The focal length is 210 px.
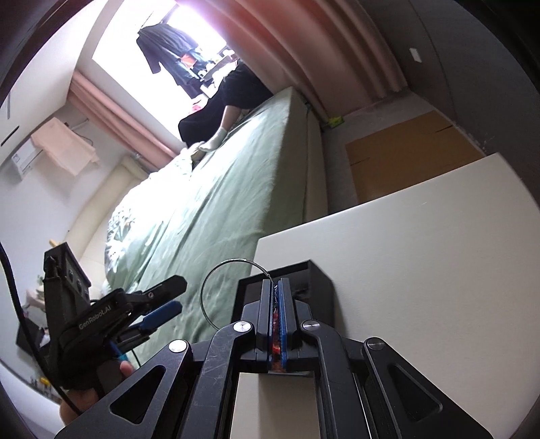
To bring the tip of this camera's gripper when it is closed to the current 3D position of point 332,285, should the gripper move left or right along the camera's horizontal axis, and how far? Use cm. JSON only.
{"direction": "right", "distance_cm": 6.8}

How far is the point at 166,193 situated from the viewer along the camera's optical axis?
1.201 meters

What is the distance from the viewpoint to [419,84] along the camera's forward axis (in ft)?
2.647

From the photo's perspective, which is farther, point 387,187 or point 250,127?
point 250,127

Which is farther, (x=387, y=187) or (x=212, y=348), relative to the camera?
(x=387, y=187)

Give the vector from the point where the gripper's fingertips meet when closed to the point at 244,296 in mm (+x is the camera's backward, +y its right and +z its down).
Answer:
(-120, -37, 43)

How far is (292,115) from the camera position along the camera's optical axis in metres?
0.876

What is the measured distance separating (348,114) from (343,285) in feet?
5.037

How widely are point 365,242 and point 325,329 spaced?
18.9cm

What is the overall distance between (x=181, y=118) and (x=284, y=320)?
2327 millimetres

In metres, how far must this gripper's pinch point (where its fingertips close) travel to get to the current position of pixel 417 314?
0.143

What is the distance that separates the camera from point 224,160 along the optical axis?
3.056 feet

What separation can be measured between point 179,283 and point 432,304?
0.239 meters

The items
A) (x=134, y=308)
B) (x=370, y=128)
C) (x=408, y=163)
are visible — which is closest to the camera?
(x=134, y=308)

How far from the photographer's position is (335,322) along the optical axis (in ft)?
0.670

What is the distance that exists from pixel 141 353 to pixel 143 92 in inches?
88.33

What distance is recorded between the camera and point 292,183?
1.970ft

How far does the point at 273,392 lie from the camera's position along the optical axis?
0.189m

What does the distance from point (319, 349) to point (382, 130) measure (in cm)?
131.6

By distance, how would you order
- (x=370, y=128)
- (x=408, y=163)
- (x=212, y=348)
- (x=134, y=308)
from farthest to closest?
(x=370, y=128)
(x=408, y=163)
(x=134, y=308)
(x=212, y=348)

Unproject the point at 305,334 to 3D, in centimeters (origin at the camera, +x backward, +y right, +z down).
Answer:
(-7.4, 1.3, 3.9)

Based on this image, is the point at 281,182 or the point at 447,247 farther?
the point at 281,182

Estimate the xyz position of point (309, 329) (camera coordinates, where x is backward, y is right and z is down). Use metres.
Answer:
(-0.075, 0.014, 0.038)

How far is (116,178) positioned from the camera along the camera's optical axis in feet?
5.986

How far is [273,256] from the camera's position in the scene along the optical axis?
13.00 inches

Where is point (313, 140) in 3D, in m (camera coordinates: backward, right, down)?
(-0.995, 0.209, -0.479)

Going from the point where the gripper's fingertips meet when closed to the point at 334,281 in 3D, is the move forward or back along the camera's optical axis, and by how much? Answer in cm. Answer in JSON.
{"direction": "forward", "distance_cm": 10.7}
